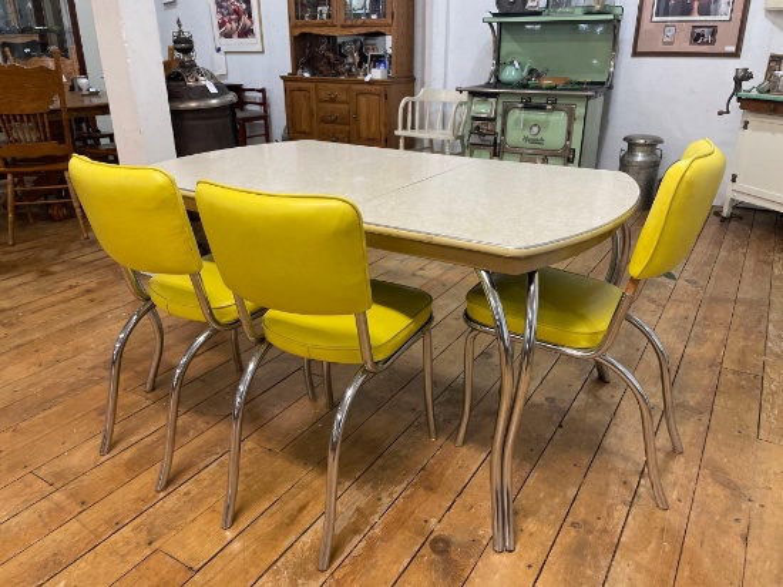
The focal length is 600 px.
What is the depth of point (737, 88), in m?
3.66
